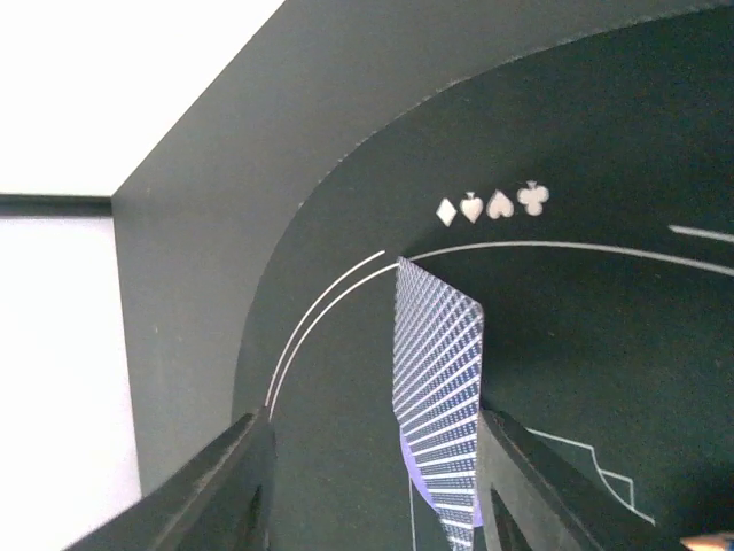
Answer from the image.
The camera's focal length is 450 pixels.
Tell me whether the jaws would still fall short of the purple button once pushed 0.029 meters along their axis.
Yes.
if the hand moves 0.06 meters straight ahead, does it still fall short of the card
No.
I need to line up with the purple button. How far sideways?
0.015 meters right.
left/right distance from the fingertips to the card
0.022 meters right.
